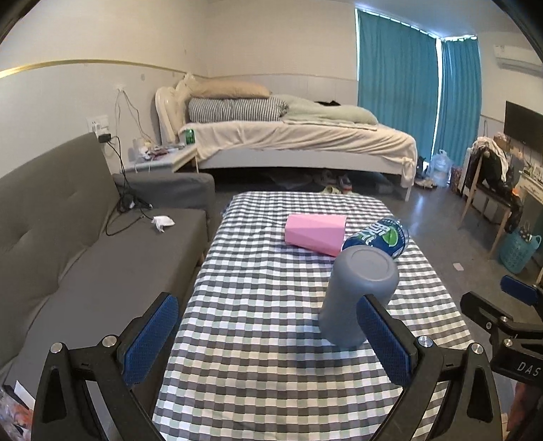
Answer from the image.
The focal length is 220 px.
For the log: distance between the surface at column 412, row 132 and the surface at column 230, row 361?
394.8 cm
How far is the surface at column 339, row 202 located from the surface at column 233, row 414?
49.7 cm
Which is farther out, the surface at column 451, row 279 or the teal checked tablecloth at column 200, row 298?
I don't see a teal checked tablecloth.
